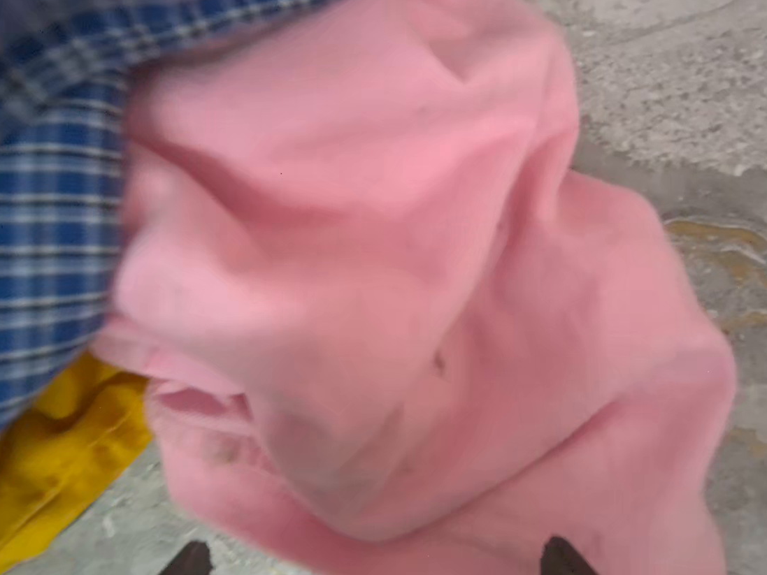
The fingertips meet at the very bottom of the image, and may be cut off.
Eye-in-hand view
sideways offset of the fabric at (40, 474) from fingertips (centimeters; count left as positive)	9.4
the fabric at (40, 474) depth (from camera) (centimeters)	13.4
